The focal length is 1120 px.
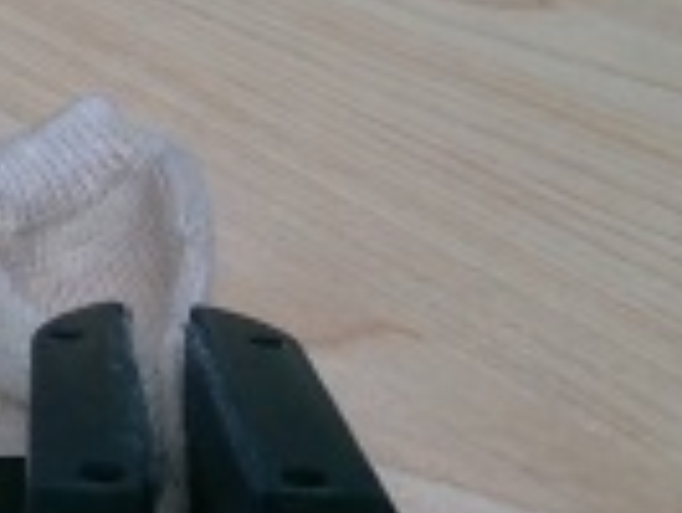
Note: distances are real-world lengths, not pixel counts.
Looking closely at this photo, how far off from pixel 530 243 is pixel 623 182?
0.025 metres

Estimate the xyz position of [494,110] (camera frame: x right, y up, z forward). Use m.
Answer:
(0.026, 0.026, 0.219)

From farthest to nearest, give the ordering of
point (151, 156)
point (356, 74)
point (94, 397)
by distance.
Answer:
point (356, 74) > point (151, 156) > point (94, 397)

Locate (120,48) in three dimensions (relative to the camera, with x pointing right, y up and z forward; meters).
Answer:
(-0.042, 0.040, 0.215)

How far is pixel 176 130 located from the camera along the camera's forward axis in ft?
0.661

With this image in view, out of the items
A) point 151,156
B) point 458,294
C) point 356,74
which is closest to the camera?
point 151,156

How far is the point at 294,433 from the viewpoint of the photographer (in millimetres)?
83

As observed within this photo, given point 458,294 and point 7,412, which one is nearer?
point 7,412

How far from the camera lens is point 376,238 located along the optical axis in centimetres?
19.2

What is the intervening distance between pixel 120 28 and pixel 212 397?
0.145 meters

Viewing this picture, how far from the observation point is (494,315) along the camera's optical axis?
0.185 meters

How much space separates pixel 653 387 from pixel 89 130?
101 mm

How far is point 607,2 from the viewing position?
24.9cm

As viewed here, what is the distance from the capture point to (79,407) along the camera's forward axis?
0.273ft

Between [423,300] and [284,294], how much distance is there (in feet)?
0.072

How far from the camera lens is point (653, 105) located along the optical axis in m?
0.228

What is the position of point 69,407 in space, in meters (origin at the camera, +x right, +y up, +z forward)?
(-0.021, -0.011, 0.083)

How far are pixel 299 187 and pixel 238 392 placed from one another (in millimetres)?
112

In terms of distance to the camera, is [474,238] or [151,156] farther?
[474,238]

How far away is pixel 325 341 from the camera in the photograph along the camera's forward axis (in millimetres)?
175

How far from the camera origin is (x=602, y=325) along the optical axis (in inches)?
7.38

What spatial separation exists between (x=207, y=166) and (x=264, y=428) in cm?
11.9
